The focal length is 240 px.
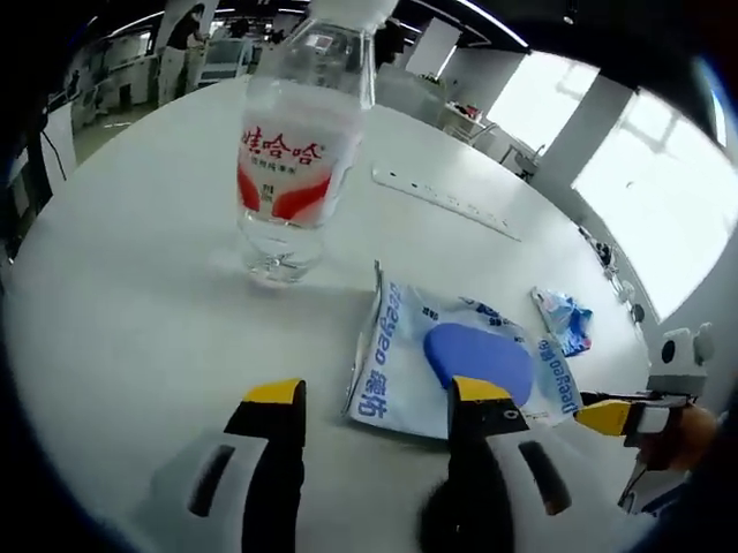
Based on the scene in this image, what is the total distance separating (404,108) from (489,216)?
1191 mm

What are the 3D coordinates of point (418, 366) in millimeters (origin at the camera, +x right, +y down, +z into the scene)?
(27, 60, 146)

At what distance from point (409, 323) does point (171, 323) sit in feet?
0.520

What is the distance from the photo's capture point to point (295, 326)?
0.472ft

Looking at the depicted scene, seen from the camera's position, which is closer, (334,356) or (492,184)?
(334,356)

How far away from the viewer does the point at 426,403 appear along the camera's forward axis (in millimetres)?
131

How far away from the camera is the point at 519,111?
8.853ft

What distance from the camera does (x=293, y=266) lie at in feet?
0.458

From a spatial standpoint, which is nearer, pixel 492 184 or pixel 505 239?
pixel 505 239

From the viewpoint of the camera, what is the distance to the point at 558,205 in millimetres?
2048

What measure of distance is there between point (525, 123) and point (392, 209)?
12.844 ft

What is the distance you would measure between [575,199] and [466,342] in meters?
2.780

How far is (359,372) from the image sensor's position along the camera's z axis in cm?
12.6

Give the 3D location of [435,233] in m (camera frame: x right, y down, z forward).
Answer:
(0.068, -0.047, 0.274)

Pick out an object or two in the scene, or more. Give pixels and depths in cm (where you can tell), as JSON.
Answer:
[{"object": "table", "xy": [138, 265]}, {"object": "wipes pack", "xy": [461, 357], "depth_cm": 15.7}]

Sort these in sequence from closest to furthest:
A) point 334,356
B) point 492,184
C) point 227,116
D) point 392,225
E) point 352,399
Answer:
point 352,399 < point 334,356 < point 392,225 < point 227,116 < point 492,184

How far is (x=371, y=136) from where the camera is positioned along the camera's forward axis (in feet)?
1.353

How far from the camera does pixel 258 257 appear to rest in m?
0.130
